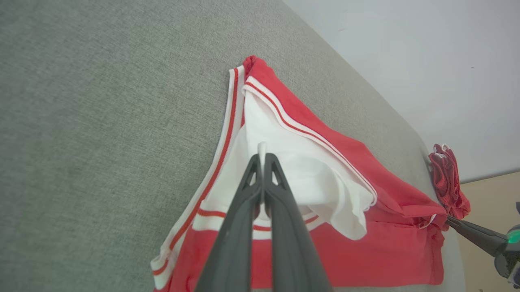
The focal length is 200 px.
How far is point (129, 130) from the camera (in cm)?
12.3
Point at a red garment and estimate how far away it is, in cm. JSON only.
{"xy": [453, 200], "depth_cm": 43.0}
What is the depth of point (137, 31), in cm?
14.3
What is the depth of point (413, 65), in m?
0.590
